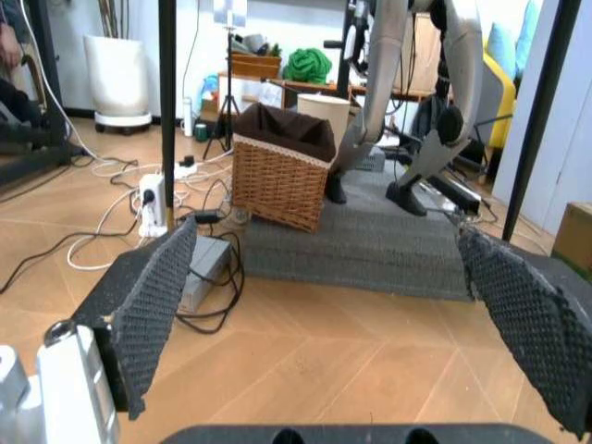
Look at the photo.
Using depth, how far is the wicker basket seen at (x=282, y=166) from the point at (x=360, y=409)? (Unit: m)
0.535 m.
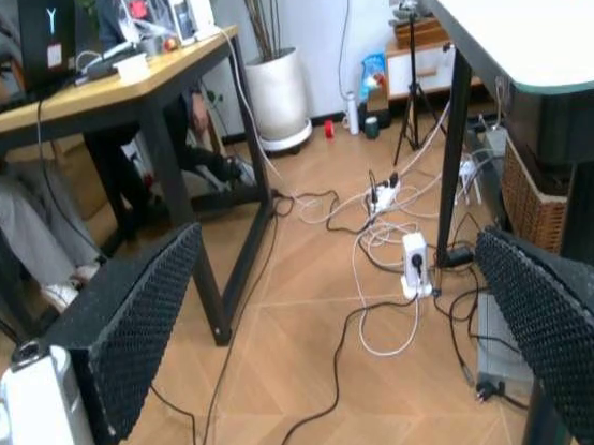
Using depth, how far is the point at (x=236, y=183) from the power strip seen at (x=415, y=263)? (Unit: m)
1.180 m.
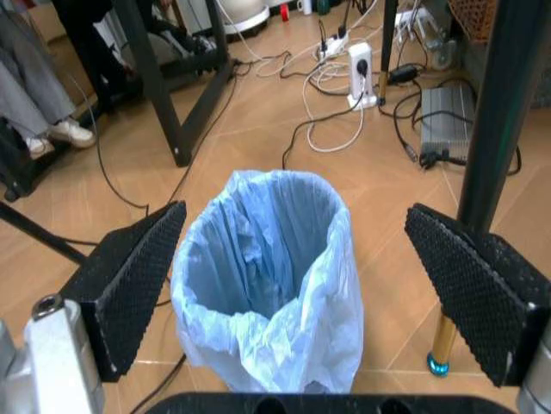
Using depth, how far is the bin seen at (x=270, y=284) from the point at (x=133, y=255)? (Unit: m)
0.446 m.
